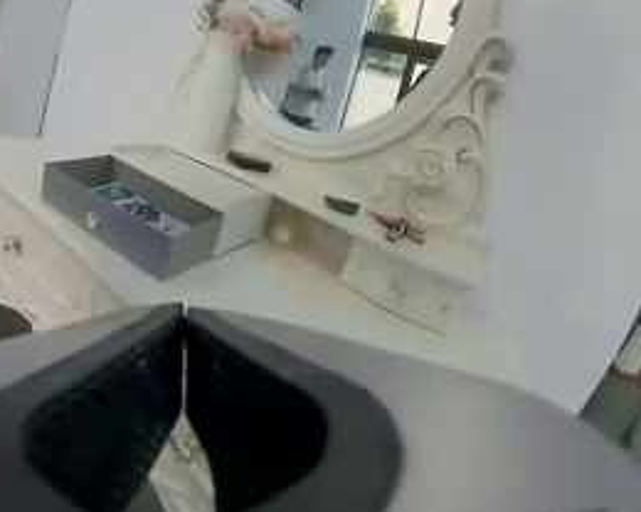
Depth reading at the spot at pixel (94, 60)? Roughly is fine. 873 mm
Find which of the spot at pixel (11, 28) and the spot at pixel (178, 180) lies farther from the camera. The spot at pixel (11, 28)
So how far away from us is the spot at pixel (373, 274) in this picture? Roughly is fine. 549 mm
